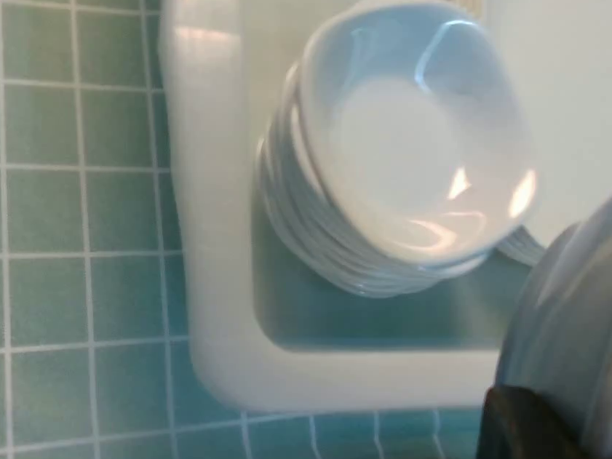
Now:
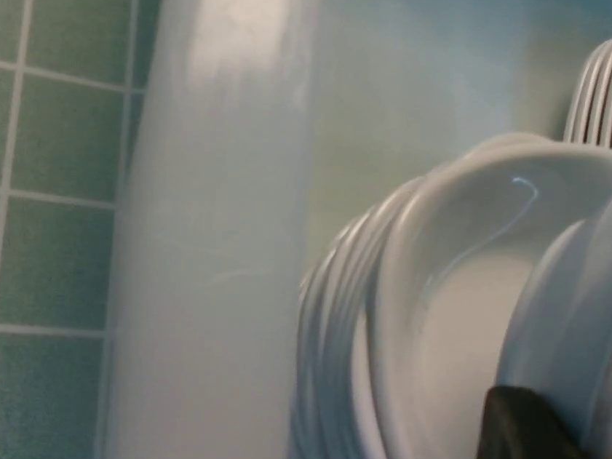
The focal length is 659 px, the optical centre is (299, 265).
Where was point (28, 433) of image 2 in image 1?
[117, 229]
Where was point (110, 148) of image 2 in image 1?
[140, 51]
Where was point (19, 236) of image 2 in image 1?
[92, 112]
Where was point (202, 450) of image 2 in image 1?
[216, 135]
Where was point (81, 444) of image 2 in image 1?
[150, 236]
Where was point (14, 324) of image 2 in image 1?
[98, 165]
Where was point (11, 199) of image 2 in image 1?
[83, 89]
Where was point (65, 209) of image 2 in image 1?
[117, 93]
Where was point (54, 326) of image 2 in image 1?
[123, 166]
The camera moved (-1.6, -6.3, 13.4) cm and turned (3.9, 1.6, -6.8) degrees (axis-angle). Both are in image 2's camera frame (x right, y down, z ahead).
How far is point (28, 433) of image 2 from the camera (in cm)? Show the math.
Same point in image 1: (117, 229)
Lens distortion: small
Without the rotation = (117, 229) rotated by (-3.9, -1.6, 6.8) degrees = (100, 251)
Shift in y = 251 - 433 = -182 px
Pixels from centre = 251 - 265 = -14 px
Depth = (focal length * move down - pixels from centre * move ahead) / shift = (659 * (-6.3) - (-14) * 13.4) / (-182) = (-4151.7 - (-187.6)) / (-182) = -3964.1 / (-182) = 21.8 cm
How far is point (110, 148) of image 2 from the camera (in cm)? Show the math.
Same point in image 1: (140, 51)
Lens distortion: small
Without the rotation = (140, 51) rotated by (-3.9, -1.6, 6.8) degrees = (147, 80)
Shift in y = 80 - 148 = -68 px
Pixels from centre = 80 - 265 = -185 px
Depth = (focal length * move down - pixels from centre * move ahead) / shift = (659 * (-6.3) - (-185) * 13.4) / (-68) = (-4151.7 - (-2479)) / (-68) = -1672.7 / (-68) = 24.6 cm
